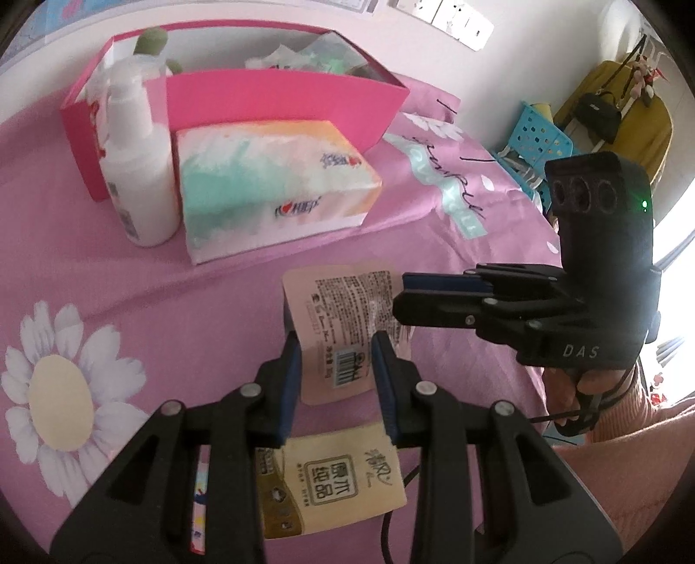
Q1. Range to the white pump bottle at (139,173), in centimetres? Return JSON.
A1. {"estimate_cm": 10.4}

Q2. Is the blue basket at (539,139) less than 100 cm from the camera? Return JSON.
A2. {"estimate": true}

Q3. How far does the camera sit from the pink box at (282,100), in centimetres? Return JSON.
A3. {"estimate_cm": 16.3}

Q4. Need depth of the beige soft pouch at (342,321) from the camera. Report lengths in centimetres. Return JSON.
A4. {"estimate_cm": 12.3}

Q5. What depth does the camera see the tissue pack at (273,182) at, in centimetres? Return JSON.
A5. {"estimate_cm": 13.5}

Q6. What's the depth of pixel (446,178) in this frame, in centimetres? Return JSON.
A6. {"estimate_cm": 29.6}

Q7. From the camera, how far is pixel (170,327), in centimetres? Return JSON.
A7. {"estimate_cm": 12.9}

